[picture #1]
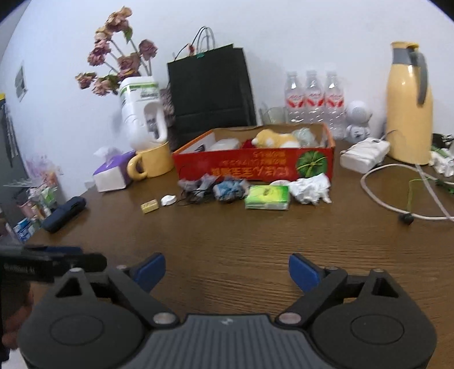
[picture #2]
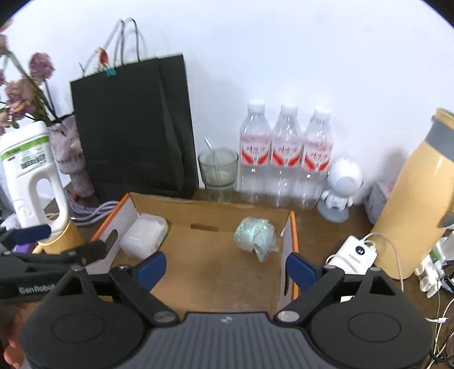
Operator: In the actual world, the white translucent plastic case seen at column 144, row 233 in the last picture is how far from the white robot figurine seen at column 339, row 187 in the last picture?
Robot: 38.8 centimetres
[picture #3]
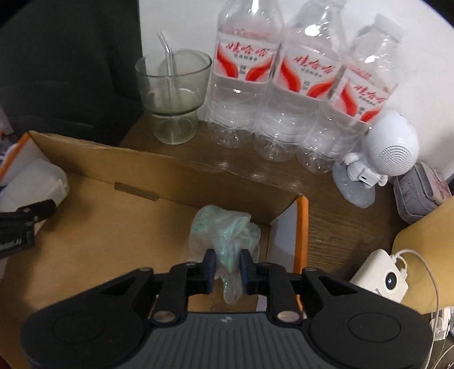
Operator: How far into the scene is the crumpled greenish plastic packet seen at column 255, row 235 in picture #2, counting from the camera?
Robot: 34.0 centimetres
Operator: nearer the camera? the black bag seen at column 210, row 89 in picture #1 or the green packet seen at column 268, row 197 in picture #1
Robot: The green packet
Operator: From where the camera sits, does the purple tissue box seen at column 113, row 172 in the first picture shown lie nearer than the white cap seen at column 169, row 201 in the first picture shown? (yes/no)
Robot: No
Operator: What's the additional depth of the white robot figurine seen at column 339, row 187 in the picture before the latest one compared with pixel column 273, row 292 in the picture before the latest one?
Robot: 7.6 centimetres
